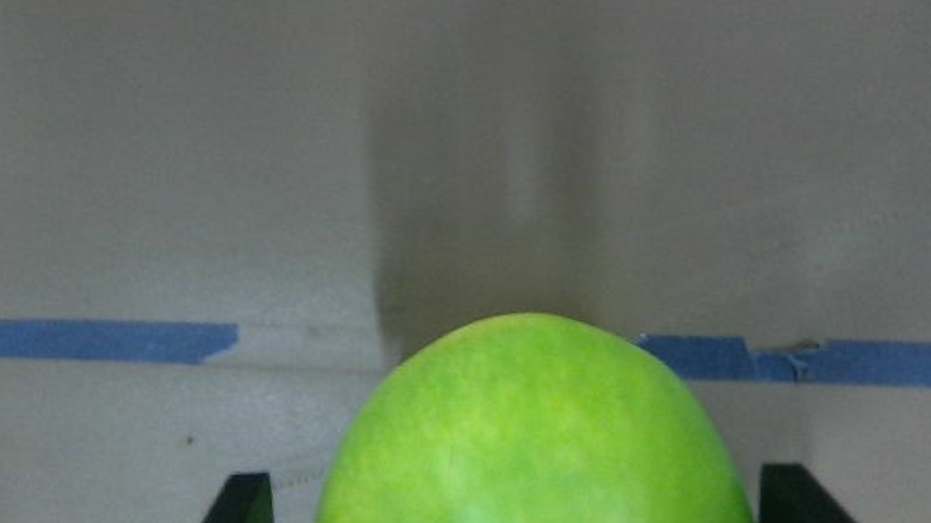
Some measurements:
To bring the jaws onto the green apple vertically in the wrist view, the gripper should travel 17 mm up.
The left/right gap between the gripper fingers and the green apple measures 2 mm right.
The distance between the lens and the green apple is 130 mm.
